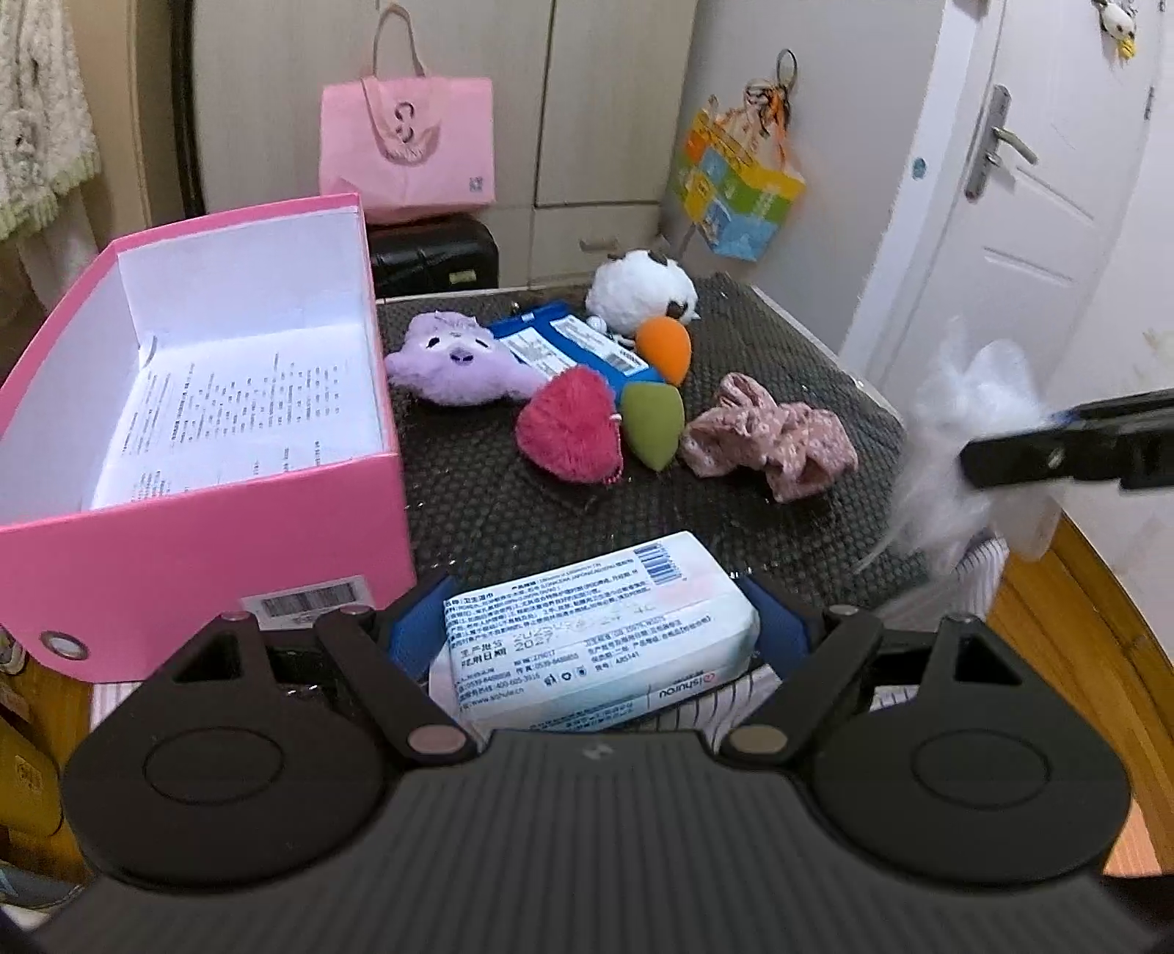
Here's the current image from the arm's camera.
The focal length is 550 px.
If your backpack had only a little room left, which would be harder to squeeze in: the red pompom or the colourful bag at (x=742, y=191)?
The colourful bag

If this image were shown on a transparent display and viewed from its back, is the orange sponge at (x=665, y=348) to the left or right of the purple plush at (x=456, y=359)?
Left

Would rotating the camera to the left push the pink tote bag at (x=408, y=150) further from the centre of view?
No

